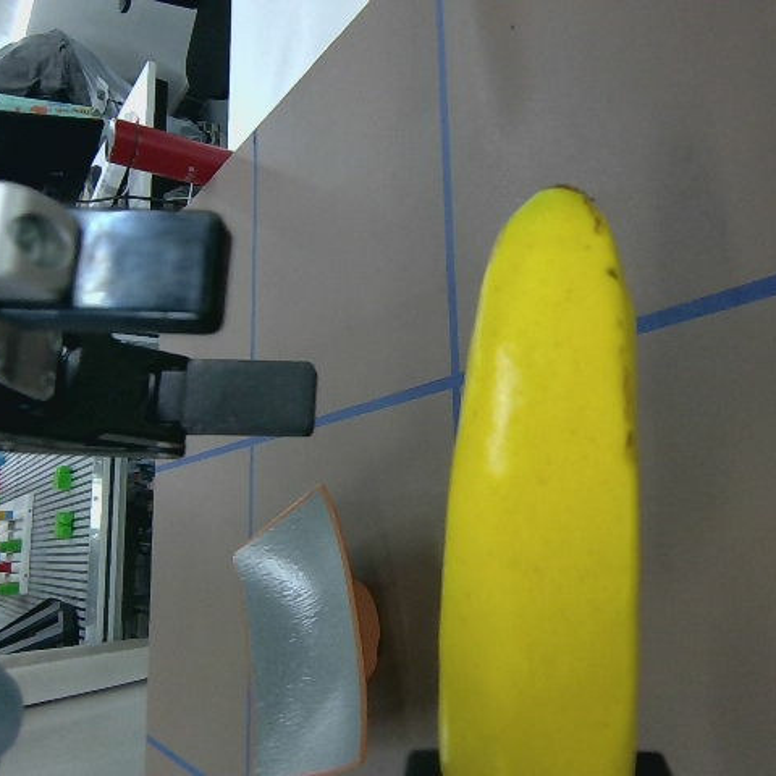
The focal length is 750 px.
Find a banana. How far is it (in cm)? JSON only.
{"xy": [540, 577], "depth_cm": 11.3}
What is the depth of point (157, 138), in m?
1.093
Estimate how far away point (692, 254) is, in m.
0.405
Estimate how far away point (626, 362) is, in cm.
12.5
